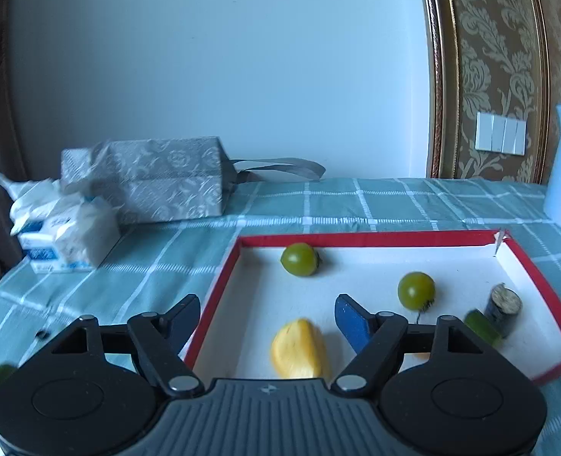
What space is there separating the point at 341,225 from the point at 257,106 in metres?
0.405

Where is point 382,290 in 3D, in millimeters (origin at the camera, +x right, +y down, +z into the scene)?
(98, 60, 257)

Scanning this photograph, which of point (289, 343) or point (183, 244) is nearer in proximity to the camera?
point (289, 343)

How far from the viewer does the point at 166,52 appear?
1.862 ft

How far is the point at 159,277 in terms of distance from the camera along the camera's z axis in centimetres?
29.7

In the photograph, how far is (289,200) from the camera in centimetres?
45.7

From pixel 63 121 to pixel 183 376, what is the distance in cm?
93.9

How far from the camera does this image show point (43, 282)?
0.288 metres

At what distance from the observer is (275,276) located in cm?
28.8

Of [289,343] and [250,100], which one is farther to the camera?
[250,100]

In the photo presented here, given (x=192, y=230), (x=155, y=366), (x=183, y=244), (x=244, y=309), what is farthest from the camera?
(x=192, y=230)

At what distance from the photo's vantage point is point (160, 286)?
28.4 cm

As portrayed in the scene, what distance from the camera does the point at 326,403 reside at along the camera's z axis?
0.053m

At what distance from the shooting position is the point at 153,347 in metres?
0.072

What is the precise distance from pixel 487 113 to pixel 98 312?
800 mm

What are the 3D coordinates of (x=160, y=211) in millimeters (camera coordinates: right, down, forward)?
(-178, -25, 401)

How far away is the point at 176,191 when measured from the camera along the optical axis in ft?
1.323

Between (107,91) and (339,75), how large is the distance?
0.607m

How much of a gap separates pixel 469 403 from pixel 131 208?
1.482ft

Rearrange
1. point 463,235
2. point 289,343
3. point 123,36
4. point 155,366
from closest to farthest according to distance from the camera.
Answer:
point 155,366 < point 289,343 < point 463,235 < point 123,36

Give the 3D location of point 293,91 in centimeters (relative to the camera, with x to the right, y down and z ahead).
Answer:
(3.3, -31.6, 60.9)

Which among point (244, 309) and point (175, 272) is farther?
point (175, 272)

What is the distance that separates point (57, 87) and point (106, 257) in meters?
0.689
